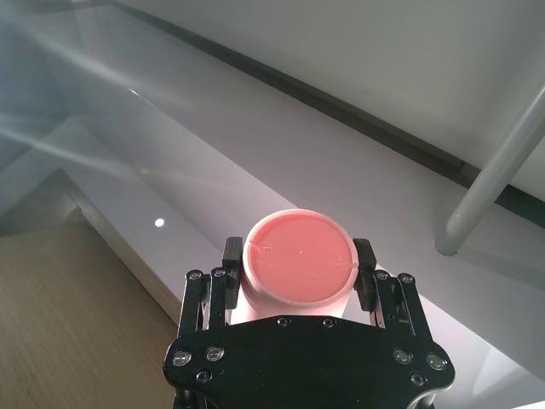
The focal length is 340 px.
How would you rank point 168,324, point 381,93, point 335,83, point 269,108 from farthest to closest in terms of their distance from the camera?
point 168,324, point 269,108, point 335,83, point 381,93

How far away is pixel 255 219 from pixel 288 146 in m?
0.228

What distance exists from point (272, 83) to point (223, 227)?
542 millimetres

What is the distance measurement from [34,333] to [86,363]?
0.678 ft

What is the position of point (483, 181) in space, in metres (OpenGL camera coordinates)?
(0.371, 0.047, -0.591)

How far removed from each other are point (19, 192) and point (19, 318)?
759 mm

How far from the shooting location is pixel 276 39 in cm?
104.8

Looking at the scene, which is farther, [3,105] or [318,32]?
[3,105]

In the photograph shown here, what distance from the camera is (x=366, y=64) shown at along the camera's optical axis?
2.874 feet

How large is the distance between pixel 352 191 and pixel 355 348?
75.9cm

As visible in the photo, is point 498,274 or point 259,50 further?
point 259,50

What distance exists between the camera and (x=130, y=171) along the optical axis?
1.616 m

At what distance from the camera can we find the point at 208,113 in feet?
3.422

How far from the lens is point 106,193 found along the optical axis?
1525 mm

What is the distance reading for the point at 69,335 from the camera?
107.1cm

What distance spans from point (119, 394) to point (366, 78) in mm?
1130

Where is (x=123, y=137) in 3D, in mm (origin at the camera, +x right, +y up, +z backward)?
(-651, 304, -1437)

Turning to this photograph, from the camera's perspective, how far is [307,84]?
1148mm

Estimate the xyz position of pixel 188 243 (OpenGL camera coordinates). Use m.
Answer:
(-0.343, -0.140, -1.344)

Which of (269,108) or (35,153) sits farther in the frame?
(35,153)

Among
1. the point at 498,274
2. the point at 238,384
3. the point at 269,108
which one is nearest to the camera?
the point at 238,384

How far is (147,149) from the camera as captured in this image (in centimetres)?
130.1

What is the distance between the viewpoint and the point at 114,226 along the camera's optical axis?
139.5 cm
